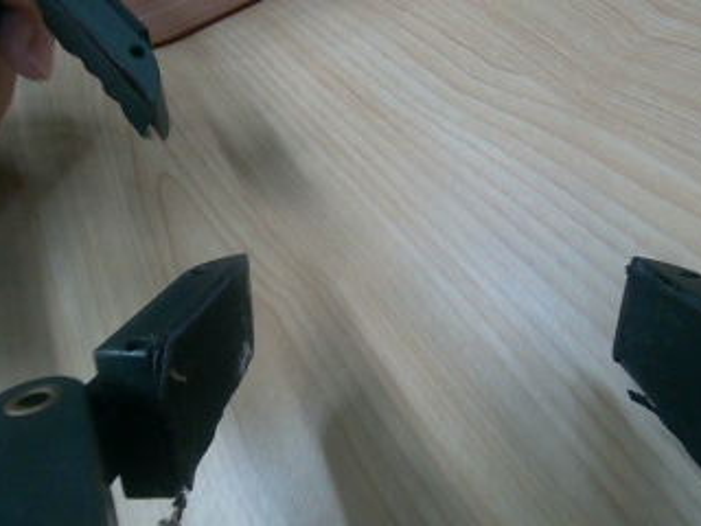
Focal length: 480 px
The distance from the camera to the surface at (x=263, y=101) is 197 mm.
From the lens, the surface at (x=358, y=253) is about 144 mm away.
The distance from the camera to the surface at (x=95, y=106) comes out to 224 mm.
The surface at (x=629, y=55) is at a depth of 165 mm.
